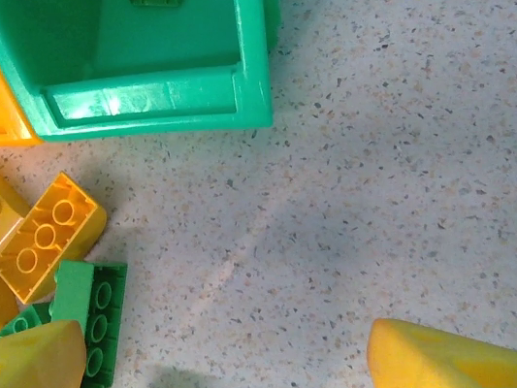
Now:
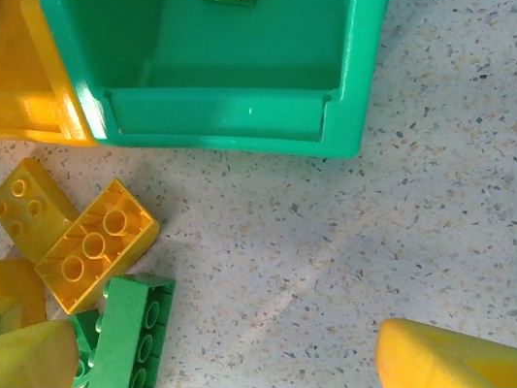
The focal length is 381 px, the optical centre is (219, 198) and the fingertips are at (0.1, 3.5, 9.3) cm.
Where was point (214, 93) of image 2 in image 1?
[139, 80]
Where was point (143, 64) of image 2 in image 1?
[84, 68]
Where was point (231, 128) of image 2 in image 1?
[158, 110]
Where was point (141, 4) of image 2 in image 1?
[75, 12]
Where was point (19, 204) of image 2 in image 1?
out of view
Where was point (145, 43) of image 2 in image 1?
[84, 48]
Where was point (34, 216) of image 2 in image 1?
out of view
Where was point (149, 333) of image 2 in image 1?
[102, 314]
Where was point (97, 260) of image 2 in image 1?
[49, 250]
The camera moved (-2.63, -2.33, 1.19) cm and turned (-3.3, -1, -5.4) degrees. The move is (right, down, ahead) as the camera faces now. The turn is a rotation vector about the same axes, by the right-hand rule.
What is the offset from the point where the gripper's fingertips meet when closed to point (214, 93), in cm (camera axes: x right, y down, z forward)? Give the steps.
In image 1: (139, 80)
Lens distortion: small
Without the rotation = (139, 80) rotated by (3.3, 1, 5.4) degrees = (157, 49)
Parallax in x = 157 - 214 = -57 px
Pixels from centre = 157 - 219 = -62 px
Depth = (focal length · move right - pixels from centre · move ahead) / parallax = (381 · (-2.63) - (-62) · 1.19) / (-57) = (-1002.03 - (-73.78)) / (-57) = -928.25 / (-57) = 16.3 cm
Right of the camera = (x - centre x) · depth / focal length = (214 - 219) · 16.3 / 381 = -0.2 cm
Down from the camera = (y - centre y) · depth / focal length = (93 - 198) · 16.3 / 381 = -4.5 cm
Offset = (right, down, depth) - fingertips = (-0.2, -4.5, 16.3) - (0.1, 3.5, 9.3) = (-0.3, -8.0, 7.0) cm
Between the fingers? no
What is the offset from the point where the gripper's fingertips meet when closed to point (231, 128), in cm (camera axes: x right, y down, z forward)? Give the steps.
In image 1: (158, 110)
Lens distortion: small
Without the rotation = (158, 110) rotated by (3.3, 1, 5.4) degrees = (174, 82)
Parallax in x = 174 - 231 = -57 px
Pixels from centre = 174 - 219 = -45 px
Depth = (focal length · move right - pixels from centre · move ahead) / parallax = (381 · (-2.63) - (-45) · 1.19) / (-57) = (-1002.03 - (-53.55)) / (-57) = -948.48 / (-57) = 16.6 cm
Right of the camera = (x - centre x) · depth / focal length = (231 - 219) · 16.6 / 381 = 0.5 cm
Down from the camera = (y - centre y) · depth / focal length = (128 - 198) · 16.6 / 381 = -3.0 cm
Offset = (right, down, depth) - fingertips = (0.5, -3.0, 16.6) - (0.1, 3.5, 9.3) = (0.4, -6.5, 7.3) cm
Between the fingers? no
